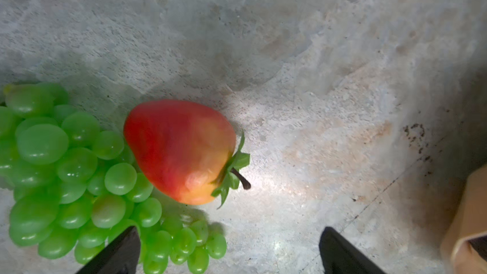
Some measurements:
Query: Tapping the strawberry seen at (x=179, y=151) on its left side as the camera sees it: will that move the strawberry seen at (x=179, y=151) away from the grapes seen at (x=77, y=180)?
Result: Yes.
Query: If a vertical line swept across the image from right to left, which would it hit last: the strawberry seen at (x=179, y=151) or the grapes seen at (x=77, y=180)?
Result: The grapes.
